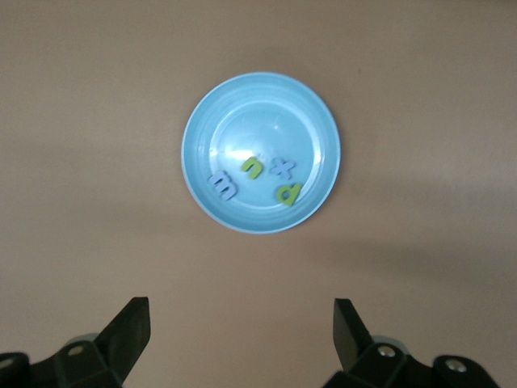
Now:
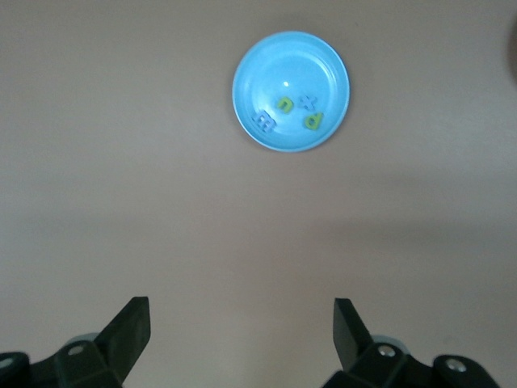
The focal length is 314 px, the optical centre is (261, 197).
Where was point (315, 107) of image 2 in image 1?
[293, 175]
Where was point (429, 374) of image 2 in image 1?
on the gripper
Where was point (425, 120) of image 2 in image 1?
[441, 210]
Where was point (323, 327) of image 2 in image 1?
out of view
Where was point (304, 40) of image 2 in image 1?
[285, 86]
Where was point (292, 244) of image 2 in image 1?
[246, 349]
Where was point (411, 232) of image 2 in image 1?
hidden
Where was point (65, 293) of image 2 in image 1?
out of view
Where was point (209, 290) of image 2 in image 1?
out of view
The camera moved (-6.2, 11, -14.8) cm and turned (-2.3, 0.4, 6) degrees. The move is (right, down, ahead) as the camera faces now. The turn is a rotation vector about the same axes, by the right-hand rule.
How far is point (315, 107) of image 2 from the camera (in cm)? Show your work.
Match in image 1: (293, 175)
Lens distortion: small
Corrected for the turn = (293, 175) rotated by (2.3, -0.4, -6) degrees = (288, 159)
Disparity in y = 159 - 107 = 52 px
Pixels from centre = 159 - 197 = -38 px
Depth = (focal length * move down - pixels from centre * move ahead) / disparity = (314 * 11 - (-38) * (-14.8)) / 52 = (3454 - 562.4) / 52 = 2891.6 / 52 = 55.6 cm
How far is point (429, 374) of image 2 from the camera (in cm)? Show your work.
Match in image 1: it moves with the camera, so can't triangulate
Depth by eye: about 9.9 cm
